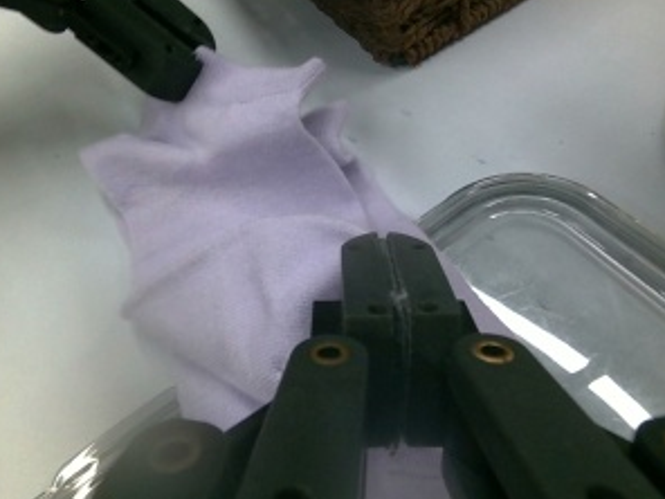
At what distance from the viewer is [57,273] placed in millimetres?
181

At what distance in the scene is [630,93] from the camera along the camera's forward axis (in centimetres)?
15.5

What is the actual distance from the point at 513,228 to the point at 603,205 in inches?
0.99

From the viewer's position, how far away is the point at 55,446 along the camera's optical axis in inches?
5.67

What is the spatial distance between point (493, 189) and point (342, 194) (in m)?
0.046

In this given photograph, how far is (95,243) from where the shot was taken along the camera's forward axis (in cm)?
18.3

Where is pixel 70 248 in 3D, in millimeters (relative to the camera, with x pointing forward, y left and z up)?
(186, 99, 0)

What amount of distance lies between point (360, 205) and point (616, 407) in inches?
3.31

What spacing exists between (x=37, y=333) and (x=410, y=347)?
14.7cm

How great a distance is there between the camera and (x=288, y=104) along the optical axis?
152mm

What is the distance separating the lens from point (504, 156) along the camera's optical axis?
6.14 inches

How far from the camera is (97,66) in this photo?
0.810 feet

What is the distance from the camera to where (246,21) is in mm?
234

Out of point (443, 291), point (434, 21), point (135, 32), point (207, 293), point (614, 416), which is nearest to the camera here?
point (443, 291)

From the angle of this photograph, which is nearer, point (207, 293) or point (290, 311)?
point (290, 311)

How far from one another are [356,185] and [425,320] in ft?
0.293

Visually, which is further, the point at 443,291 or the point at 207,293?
the point at 207,293

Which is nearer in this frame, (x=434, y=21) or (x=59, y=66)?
(x=434, y=21)

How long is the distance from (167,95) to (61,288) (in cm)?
7.9

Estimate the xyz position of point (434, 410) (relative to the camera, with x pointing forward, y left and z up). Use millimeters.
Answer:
(77, -16, -25)

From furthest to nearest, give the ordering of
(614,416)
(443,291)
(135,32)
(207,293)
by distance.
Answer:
(135,32) > (207,293) > (614,416) > (443,291)

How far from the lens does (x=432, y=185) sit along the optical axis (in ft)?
0.516

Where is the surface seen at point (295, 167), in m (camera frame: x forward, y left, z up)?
(0.156, 0.012, 0.026)
